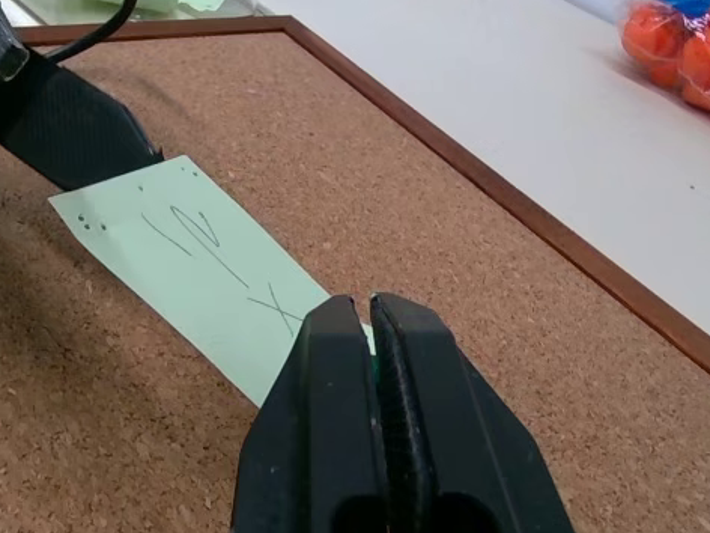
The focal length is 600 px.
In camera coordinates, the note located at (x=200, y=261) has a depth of 193 mm.
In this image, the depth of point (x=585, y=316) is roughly 232 mm.
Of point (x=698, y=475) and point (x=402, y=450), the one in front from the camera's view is point (x=402, y=450).
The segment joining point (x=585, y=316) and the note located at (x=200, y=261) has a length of 146 mm.
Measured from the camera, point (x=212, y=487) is 141 mm away.
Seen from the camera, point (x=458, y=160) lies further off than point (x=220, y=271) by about 100 mm.
